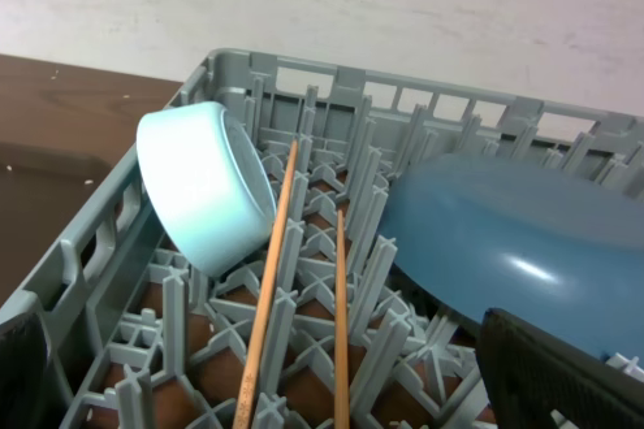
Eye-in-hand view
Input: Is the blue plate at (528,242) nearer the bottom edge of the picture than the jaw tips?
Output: No
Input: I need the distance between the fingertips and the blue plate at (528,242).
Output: Approx. 19.1 centimetres
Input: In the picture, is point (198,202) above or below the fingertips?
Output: Above
